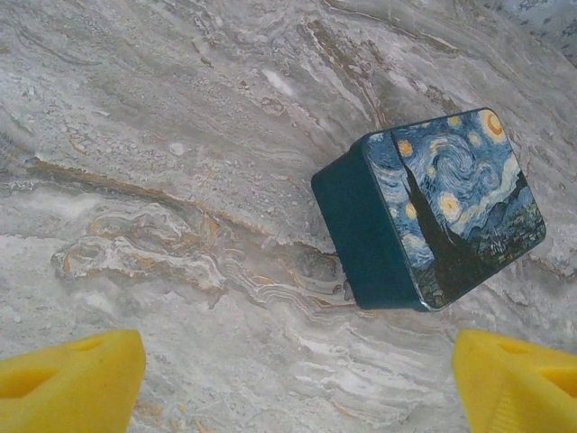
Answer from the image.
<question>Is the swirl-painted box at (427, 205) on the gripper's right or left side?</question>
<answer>right</answer>
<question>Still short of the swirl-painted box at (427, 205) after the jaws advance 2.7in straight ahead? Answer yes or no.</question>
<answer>Yes.</answer>
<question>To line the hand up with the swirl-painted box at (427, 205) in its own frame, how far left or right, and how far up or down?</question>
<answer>Right by 3.7in / down by 1.1in.</answer>
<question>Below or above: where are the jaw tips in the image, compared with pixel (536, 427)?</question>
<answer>Above.</answer>
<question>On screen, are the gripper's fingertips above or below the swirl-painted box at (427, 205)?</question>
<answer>Below.</answer>
